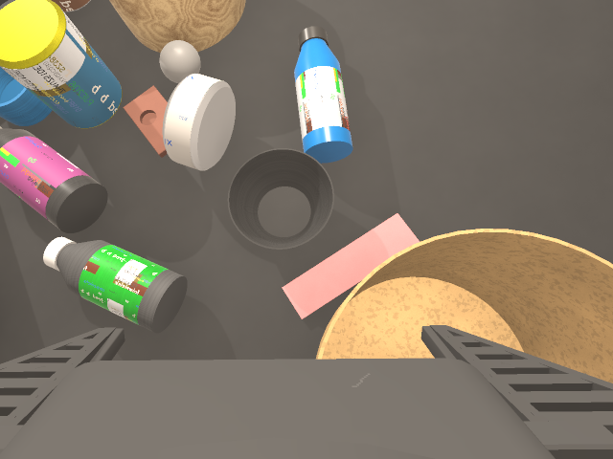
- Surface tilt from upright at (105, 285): 77 deg
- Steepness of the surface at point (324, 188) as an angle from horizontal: 68 deg
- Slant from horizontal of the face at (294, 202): 0 deg
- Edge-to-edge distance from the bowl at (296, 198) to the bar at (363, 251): 2.8 cm
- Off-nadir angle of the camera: 15 deg
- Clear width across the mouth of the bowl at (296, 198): 9.1 cm
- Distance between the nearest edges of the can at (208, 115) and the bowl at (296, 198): 3.5 cm
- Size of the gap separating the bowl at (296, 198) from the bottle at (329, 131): 1.1 cm
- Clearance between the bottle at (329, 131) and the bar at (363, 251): 7.2 cm
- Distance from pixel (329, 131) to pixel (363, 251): 11.4 cm
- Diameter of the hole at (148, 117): 1.9 cm
